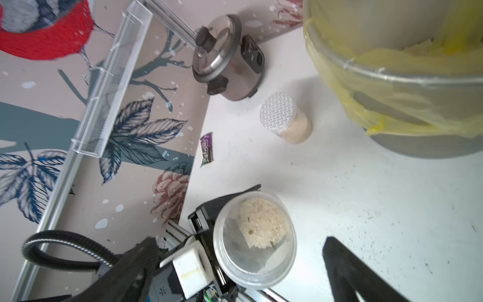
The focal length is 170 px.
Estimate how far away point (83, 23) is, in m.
0.50
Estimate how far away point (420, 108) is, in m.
0.12
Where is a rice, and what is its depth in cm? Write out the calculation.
Location: (260, 221)
Endpoints: (239, 227), (287, 216)
Apparent size = √((287 - 239)² + (227 - 216)²) = 49 px
Physical size ≈ 5.8 cm
Depth = focal length · physical size / apparent size = 170 · 5.8 / 49 = 20.1 cm
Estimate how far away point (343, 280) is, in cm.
8.0
